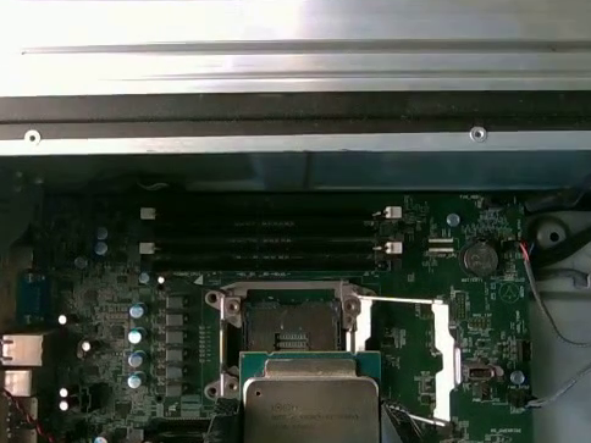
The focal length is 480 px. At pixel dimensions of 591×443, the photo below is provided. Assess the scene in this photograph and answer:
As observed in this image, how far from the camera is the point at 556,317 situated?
0.306 metres

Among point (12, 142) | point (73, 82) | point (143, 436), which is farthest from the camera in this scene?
point (73, 82)

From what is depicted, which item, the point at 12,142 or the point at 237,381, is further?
the point at 237,381

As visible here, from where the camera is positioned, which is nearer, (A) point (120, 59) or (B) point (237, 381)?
(B) point (237, 381)

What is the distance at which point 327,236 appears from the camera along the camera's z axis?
0.292 meters

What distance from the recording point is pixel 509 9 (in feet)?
1.060

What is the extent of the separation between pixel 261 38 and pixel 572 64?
0.204 metres

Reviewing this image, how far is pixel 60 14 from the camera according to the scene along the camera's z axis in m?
0.322

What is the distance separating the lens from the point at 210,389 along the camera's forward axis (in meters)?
0.285

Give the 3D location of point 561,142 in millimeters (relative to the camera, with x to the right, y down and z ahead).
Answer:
(81, -24, 148)

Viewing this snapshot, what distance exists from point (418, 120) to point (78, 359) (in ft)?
0.808

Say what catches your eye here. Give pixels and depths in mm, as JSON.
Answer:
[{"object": "cpu", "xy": [310, 433], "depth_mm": 144}]

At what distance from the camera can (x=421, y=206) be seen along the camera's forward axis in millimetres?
297

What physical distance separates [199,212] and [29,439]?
162mm

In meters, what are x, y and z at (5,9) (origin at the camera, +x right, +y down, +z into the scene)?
(-0.198, -0.145, 0.322)

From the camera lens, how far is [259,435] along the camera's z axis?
0.473 ft

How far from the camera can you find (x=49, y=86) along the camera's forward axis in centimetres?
31.8
